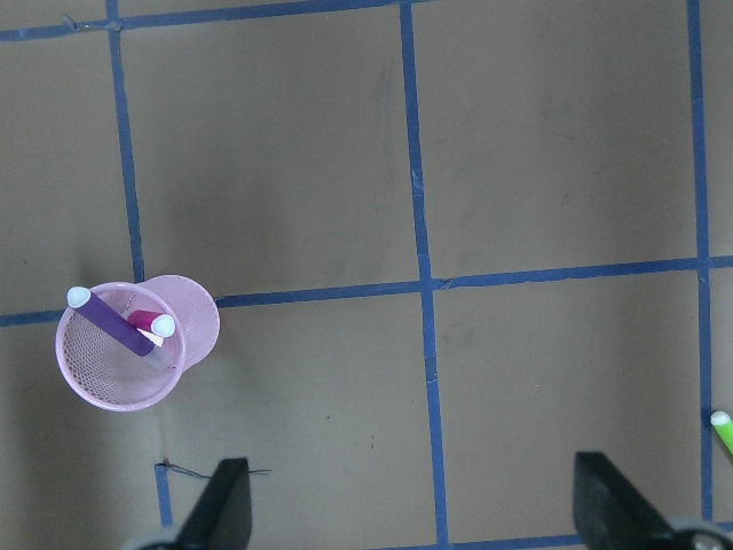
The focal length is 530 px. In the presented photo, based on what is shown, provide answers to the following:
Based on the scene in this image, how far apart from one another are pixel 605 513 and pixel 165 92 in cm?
44.5

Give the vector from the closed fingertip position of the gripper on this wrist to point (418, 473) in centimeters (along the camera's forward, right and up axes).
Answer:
(31.3, 3.2, -11.9)

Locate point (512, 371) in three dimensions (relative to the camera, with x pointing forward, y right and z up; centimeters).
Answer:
(46.4, 12.5, -8.4)

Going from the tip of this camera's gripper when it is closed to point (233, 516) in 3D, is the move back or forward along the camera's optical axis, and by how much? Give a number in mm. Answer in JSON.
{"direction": "back", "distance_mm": 31}

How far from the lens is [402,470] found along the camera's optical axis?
473mm

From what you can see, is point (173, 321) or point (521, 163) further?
point (521, 163)

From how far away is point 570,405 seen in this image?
18.35 inches

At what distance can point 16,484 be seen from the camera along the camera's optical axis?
1.567ft

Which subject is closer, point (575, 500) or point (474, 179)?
point (575, 500)

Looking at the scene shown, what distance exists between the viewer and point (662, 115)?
444 mm

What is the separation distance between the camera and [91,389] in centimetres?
37.5

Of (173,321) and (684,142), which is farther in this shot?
(684,142)

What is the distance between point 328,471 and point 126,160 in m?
0.320

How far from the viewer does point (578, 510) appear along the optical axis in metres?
0.142

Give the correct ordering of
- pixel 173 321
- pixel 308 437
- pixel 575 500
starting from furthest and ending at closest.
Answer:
pixel 308 437, pixel 173 321, pixel 575 500

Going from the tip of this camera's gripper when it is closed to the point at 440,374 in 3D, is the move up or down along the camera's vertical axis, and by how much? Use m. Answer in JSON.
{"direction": "down", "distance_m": 0.029}

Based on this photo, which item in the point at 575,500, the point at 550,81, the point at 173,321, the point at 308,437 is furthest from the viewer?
the point at 308,437

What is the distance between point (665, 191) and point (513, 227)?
131 millimetres

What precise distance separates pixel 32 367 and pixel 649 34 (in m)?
0.599

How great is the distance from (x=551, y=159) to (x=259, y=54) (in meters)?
0.259

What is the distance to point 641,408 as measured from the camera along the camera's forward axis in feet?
1.527

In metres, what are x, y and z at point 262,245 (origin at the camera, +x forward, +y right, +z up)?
(0.456, -0.091, 0.025)

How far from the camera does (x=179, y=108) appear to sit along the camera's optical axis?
1.466 feet

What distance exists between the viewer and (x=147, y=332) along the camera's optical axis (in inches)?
15.89

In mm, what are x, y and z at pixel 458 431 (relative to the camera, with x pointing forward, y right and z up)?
(469, 79, -138)

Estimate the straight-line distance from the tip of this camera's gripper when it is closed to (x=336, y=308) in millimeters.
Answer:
304

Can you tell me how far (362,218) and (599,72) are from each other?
0.757ft
